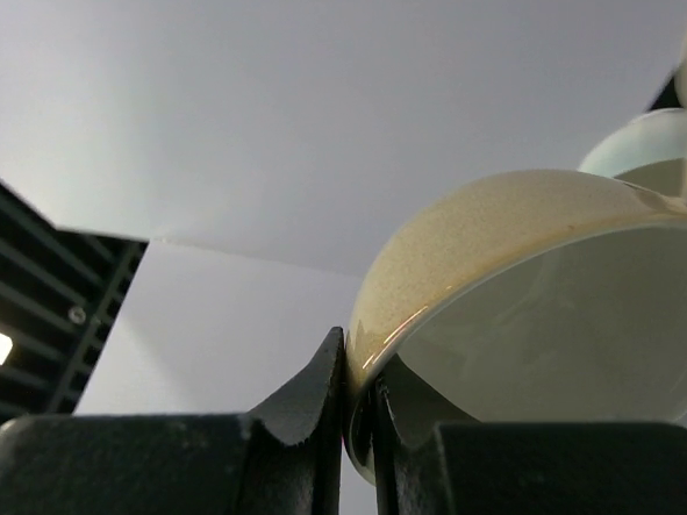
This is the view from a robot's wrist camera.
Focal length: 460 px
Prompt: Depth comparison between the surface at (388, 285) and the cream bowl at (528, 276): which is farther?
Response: the cream bowl at (528, 276)

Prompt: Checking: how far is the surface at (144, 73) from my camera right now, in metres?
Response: ~0.629 metres

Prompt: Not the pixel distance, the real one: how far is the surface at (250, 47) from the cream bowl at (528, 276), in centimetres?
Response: ~48.8 centimetres

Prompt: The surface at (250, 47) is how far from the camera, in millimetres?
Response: ~537 millimetres

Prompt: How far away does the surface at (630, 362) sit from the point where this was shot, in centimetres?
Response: ~13.8 centimetres

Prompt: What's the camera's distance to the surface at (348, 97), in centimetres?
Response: ~54.9 centimetres

